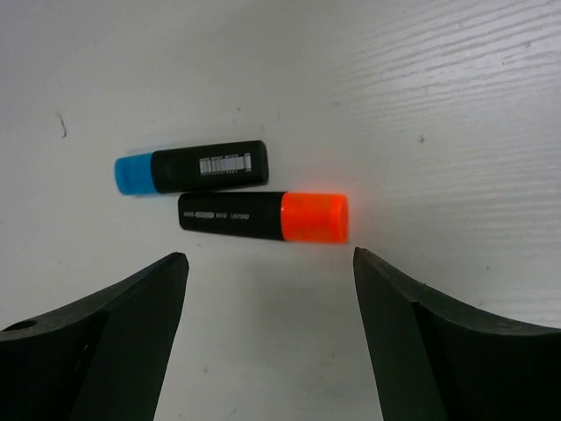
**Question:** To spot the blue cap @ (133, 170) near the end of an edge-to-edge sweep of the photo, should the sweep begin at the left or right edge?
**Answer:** Right

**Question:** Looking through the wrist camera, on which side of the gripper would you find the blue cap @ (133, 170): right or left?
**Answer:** Left

